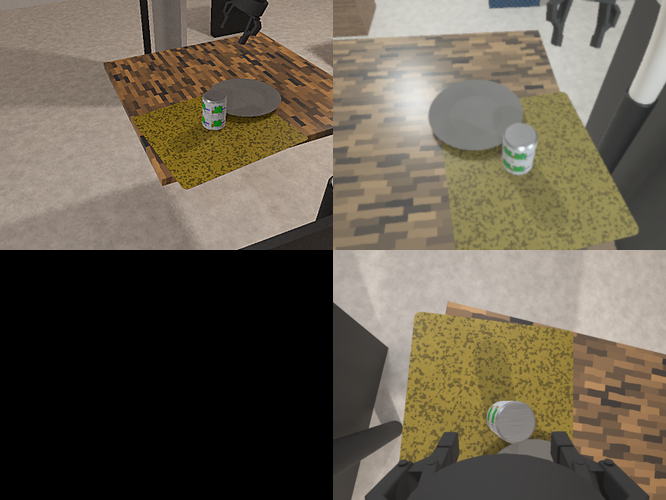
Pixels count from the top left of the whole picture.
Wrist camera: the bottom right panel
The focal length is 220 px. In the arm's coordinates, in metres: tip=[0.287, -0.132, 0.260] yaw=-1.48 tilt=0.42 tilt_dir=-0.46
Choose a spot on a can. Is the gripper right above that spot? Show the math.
Can: pixel (511, 421)
Spot straight below the gripper: (470, 414)
Error right in the image ~ 0.064 m
Error up in the image ~ -0.005 m
Image right, in the arm's axes = (cos(yaw), sin(yaw)) = (cos(-1.48), sin(-1.48)) = (0.091, -0.996)
Image up, in the arm's axes = (-sin(yaw), cos(yaw)) = (0.996, 0.091)
Move = error right * image right + error up * image up = 0.064 * (0.091, -0.996) + (-0.005) * (0.996, 0.091) = (0.001, -0.064) m
Target = tip + move = (0.287, -0.132) + (0.001, -0.064) = (0.288, -0.196) m
Distance to move = sqrt(0.001**2 + (-0.064)**2) = 0.064 m
Lined up (within 0.02 m)? 0.064 >= 0.02, so no
